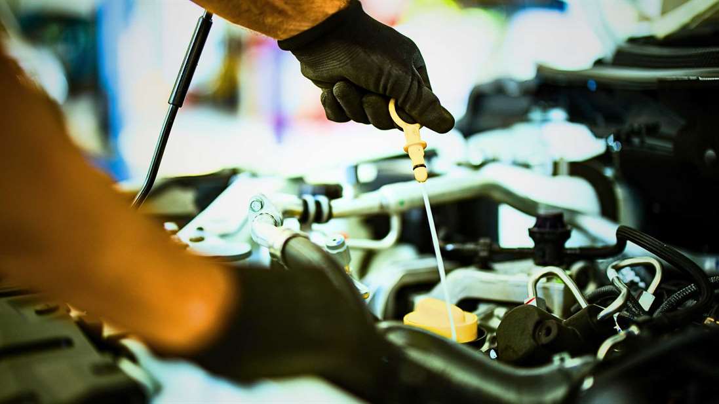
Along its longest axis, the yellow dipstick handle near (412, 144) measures ninety-two millimetres.
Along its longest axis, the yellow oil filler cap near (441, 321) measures sixty-nine millimetres.
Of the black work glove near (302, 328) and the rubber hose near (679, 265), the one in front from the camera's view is the black work glove.
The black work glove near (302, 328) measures one hundred three millimetres across.
